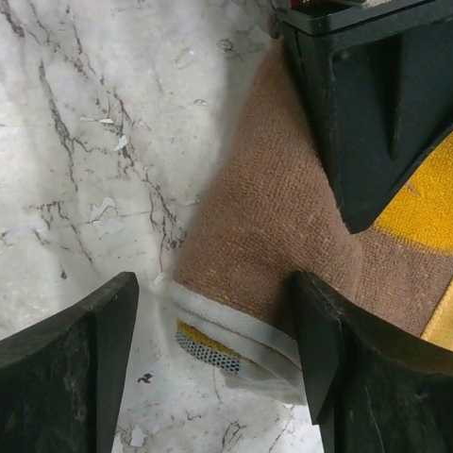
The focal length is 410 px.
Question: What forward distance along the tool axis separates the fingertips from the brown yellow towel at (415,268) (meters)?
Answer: 0.017m.

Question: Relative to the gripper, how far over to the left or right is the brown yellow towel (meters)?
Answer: Right by 0.085m.

